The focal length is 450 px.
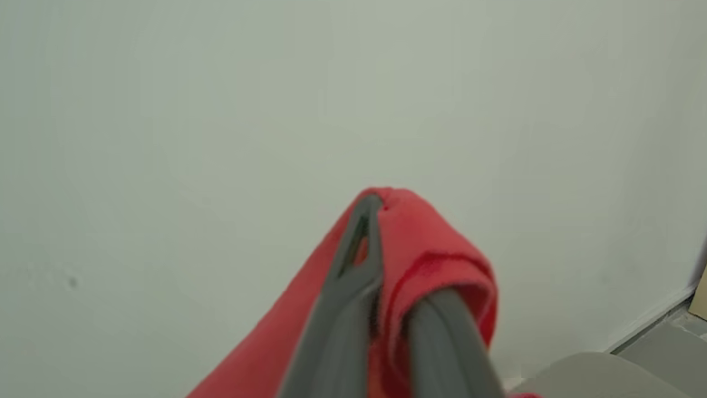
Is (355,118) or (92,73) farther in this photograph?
(355,118)

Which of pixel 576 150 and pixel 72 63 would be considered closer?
pixel 72 63

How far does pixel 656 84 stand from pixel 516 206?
0.332 m

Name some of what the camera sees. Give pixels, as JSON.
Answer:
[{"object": "garment", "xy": [430, 263]}]

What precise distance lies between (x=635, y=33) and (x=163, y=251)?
0.654m

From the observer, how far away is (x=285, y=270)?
1.462ft

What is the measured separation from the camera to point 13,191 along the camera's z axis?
0.297 metres

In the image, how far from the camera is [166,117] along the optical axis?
12.91 inches

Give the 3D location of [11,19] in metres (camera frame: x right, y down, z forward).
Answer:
(-0.203, -0.106, 0.255)

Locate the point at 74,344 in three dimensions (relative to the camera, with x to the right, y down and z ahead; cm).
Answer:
(-21.4, 11.1, 36.3)

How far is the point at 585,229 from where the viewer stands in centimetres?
72.4

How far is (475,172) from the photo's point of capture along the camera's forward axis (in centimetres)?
53.5

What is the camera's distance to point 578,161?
638 millimetres

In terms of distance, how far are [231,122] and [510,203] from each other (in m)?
0.397

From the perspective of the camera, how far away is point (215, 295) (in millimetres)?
414

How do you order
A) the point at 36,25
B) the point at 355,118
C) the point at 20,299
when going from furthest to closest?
the point at 355,118, the point at 20,299, the point at 36,25

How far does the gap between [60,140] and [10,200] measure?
5.0 centimetres

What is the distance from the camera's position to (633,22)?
1.876 feet
